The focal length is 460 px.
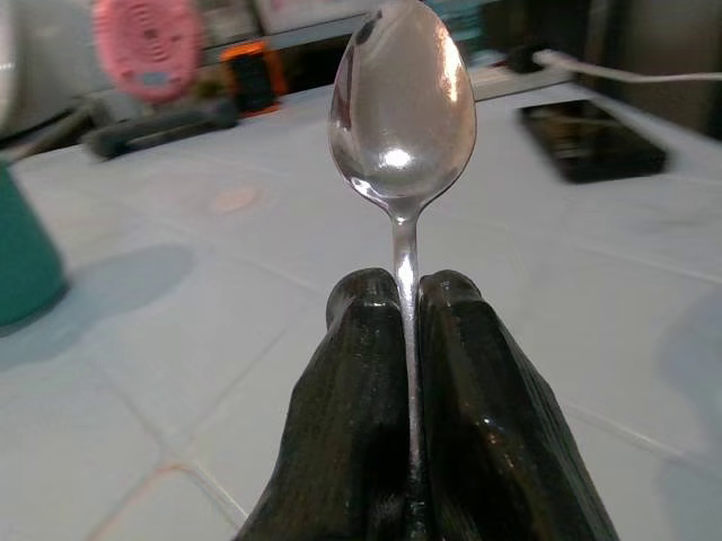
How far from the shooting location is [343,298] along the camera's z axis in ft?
0.30

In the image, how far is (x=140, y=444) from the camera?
0.20 m

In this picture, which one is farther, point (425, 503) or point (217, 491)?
point (217, 491)

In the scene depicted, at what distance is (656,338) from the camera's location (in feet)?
0.64

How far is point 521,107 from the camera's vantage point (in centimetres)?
47.9

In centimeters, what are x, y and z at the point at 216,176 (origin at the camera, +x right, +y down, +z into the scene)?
(-14.4, -8.9, 46.0)

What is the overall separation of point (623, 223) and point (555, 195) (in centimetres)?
5.2

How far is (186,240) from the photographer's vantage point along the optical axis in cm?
35.0

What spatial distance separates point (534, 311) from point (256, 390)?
0.447 ft

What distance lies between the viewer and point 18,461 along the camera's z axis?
0.20m

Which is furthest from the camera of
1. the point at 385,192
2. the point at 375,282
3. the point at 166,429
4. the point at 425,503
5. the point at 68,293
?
the point at 68,293

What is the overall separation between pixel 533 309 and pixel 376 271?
0.475ft

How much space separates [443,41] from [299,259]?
0.19m

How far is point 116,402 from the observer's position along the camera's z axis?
0.714ft

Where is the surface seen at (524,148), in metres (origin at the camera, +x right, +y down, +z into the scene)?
(0.141, -0.099, 0.388)

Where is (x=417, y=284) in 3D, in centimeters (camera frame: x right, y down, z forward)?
(1.4, 0.5, 10.5)

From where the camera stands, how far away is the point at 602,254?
0.815 ft

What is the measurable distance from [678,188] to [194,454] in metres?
0.32

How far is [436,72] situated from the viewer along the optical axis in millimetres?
119

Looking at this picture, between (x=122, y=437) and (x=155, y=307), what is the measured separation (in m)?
0.10

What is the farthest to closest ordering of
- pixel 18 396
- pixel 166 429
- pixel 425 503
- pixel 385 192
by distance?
pixel 18 396 → pixel 166 429 → pixel 385 192 → pixel 425 503

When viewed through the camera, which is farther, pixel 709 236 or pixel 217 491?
pixel 709 236

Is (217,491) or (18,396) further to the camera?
(18,396)
